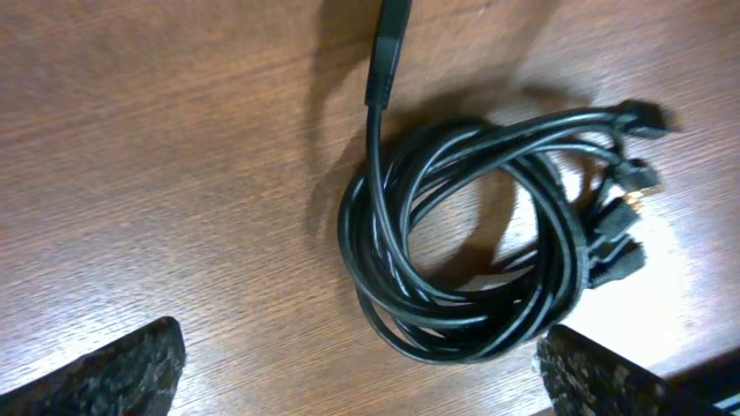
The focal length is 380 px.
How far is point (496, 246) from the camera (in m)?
0.195
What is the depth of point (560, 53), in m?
0.173
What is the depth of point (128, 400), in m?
0.074
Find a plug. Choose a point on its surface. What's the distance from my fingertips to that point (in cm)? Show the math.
Where the fingertips would meet: at (366, 341), depth ≈ 9.5 cm
Plug: at (649, 121), depth ≈ 16.0 cm
Forward = object depth - fingertip depth = 16.0 - 9.5 = 6.5 cm
Right of the fingertips ≈ 12.1 cm
Down from the fingertips ≈ -7.1 cm
Distance = sqrt(forward^2 + right^2 + down^2) = sqrt(6.5^2 + 12.1^2 + (-7.1)^2) = 15.5 cm
